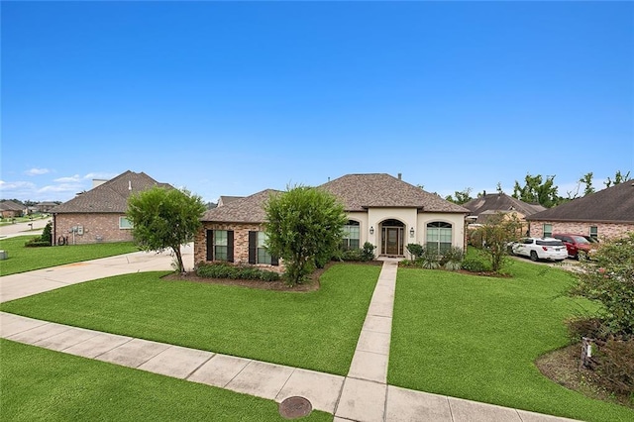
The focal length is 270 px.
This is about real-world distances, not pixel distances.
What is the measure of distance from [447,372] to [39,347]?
921 centimetres

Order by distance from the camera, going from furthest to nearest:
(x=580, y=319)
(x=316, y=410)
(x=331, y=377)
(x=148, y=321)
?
1. (x=148, y=321)
2. (x=580, y=319)
3. (x=331, y=377)
4. (x=316, y=410)

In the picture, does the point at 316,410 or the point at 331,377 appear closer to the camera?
the point at 316,410

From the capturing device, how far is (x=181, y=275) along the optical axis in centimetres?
1338

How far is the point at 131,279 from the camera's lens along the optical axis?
12594mm

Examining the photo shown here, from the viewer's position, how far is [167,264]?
1655cm

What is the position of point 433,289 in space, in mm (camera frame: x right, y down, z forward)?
(4757, 3218, 11211)

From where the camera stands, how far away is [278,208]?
11.0m

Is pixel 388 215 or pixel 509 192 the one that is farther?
pixel 509 192

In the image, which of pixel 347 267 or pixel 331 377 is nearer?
pixel 331 377

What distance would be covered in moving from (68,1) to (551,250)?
28986 millimetres

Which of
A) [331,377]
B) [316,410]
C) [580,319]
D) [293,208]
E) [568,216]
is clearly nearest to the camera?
[316,410]

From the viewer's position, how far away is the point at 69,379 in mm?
5188

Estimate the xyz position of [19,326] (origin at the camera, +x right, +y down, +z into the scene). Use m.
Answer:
(-8.34, 3.23, 7.68)

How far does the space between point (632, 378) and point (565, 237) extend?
20199 mm

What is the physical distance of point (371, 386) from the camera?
5051 millimetres

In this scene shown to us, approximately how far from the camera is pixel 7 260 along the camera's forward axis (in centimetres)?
1723

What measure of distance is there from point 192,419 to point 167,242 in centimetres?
1019

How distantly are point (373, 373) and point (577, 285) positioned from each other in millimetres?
5013

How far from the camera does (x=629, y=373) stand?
4691 mm

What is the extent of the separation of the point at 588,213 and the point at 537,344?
2250cm

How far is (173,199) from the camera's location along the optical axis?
12.7 m

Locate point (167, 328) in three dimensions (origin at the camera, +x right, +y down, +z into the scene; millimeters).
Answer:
(-4084, 3216, 7516)
